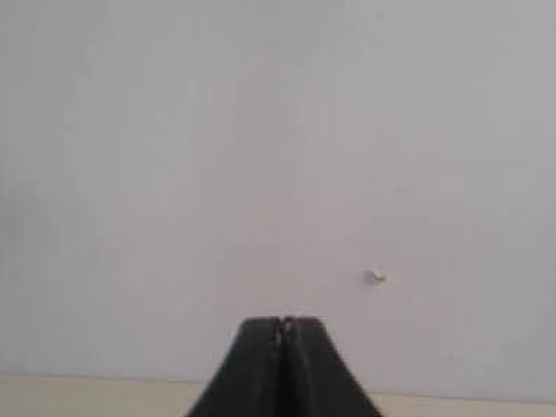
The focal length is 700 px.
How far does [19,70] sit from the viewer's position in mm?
645

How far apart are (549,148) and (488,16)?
0.463ft

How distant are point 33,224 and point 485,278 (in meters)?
0.455

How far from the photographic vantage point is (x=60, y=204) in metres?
0.685

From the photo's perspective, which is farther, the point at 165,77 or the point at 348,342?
the point at 348,342

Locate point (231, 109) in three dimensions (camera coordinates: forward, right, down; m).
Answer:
(0.657, -0.044, -0.093)

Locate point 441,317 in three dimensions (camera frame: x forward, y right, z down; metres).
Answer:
(0.723, 0.168, 0.111)

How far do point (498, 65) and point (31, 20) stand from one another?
43.0 cm

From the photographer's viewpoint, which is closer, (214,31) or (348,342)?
(214,31)

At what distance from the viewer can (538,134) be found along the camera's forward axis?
0.666 meters

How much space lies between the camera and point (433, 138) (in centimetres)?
66.7

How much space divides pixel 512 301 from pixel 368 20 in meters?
0.321

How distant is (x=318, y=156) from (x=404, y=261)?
141 millimetres

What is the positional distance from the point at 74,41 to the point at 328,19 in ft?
0.765

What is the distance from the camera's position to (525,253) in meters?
0.703

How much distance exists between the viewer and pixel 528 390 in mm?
749

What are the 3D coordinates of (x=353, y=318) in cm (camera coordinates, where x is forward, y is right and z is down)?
(72.4, 7.8, 11.3)

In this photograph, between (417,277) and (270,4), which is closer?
(270,4)

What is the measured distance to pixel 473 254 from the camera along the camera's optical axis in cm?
70.3

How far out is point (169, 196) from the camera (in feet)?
2.241

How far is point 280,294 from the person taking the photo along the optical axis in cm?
71.6
